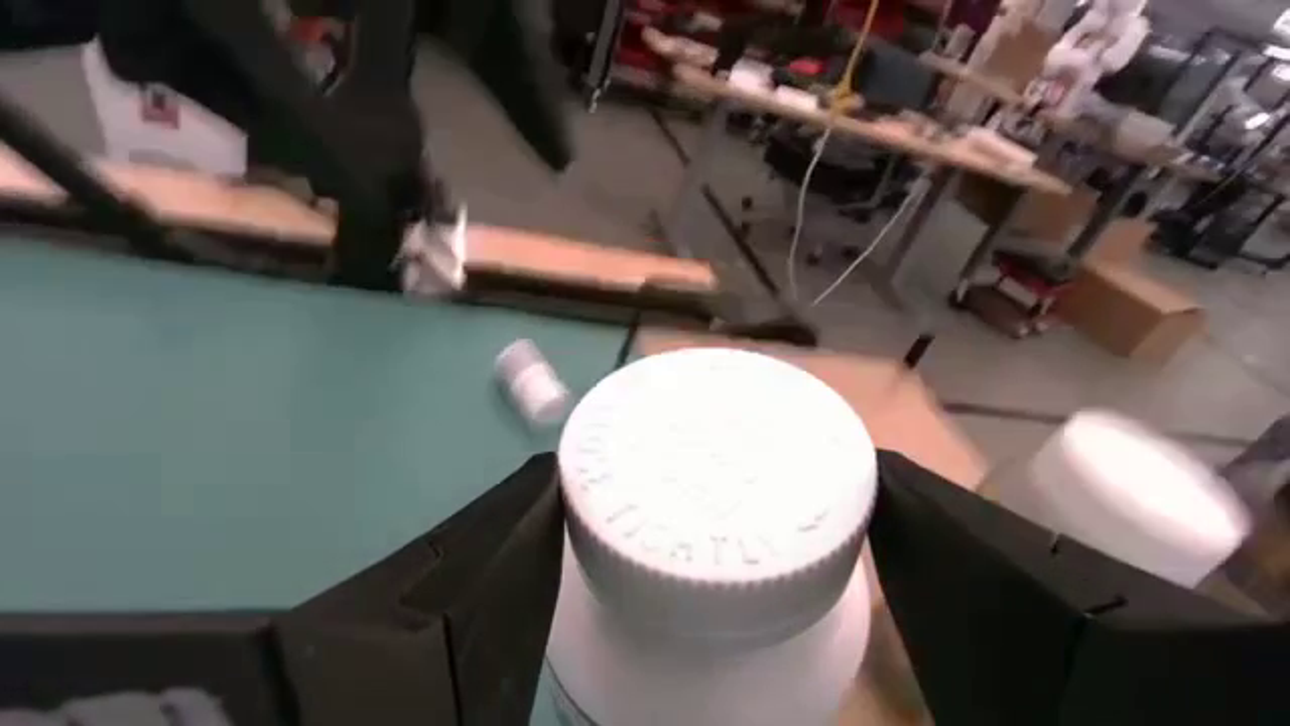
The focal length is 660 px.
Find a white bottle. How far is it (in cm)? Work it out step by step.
Pixel: (718, 464)
Edges: (568, 532), (858, 547)
Span in the image = √((858 − 568)² + (547 − 532)²) = 290 px
Actual span ≈ 4.2 cm
Depth = focal length × actual span ÷ span in the image = 660 × 4.2 ÷ 290 = 9.6 cm
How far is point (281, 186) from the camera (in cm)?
65.1
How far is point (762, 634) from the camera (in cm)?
9.2
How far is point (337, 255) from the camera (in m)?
0.539
